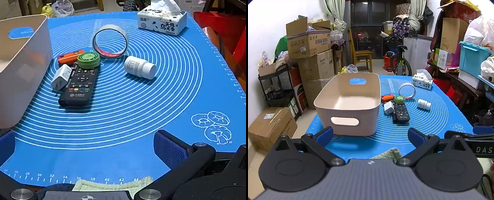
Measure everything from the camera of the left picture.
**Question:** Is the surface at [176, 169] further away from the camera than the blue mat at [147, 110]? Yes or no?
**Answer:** no

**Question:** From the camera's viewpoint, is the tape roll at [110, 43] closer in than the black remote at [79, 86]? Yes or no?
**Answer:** no

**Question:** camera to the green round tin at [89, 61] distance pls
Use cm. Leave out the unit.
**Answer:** 44.9

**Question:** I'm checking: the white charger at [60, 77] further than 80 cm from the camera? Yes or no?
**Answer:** no

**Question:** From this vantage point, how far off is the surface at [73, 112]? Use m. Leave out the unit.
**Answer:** 0.390

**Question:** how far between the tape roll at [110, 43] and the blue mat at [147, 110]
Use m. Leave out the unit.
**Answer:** 0.279

